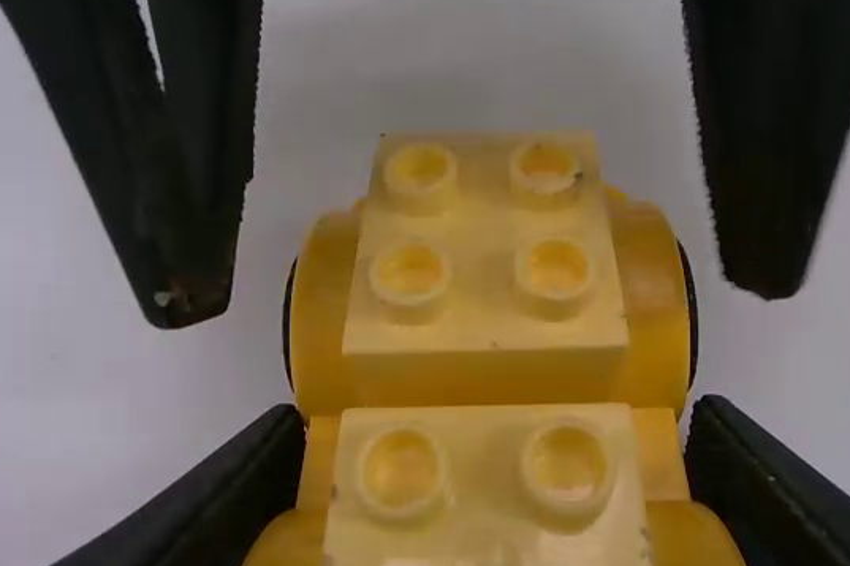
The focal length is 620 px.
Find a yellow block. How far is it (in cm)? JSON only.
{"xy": [466, 494], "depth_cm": 6.1}
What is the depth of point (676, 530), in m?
0.068
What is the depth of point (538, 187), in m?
0.078
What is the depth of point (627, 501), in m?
0.061
